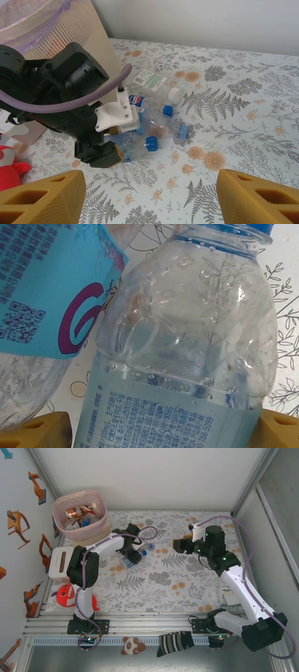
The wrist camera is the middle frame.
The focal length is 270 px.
Operator: If I drew a straight line from the spot at pixel 195,417 to the bright blue label located at 7,264, how long would it be? Say it as you would aloud.
Robot: Six centimetres.
Operator: Could you tell me how far apart the spot at pixel 223,268 and the spot at pixel 120,359 really are? Say it as you would aloud.
Robot: Four centimetres.
Operator: What's the depth to the spot at pixel 168,301? Say it as you would aloud.
Robot: Seven centimetres.
Operator: Distance from camera: which is greater, the bright blue label located at 7,264 or the spot at pixel 223,268?
Robot: The spot at pixel 223,268.
Operator: How far apart, point to point, are the spot at pixel 222,344 and the spot at pixel 45,297? Say it as you would aloud.
Robot: Five centimetres.
Operator: is the spot at pixel 129,270 closer than 20 centimetres to the camera
Robot: Yes.
Operator: From where this photo was taken, how far away is the spot at pixel 45,297? Say it as you would aloud.
Robot: Six centimetres.
